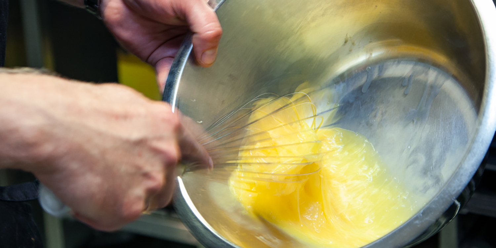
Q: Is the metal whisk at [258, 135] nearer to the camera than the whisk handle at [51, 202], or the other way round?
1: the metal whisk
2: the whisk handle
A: 2
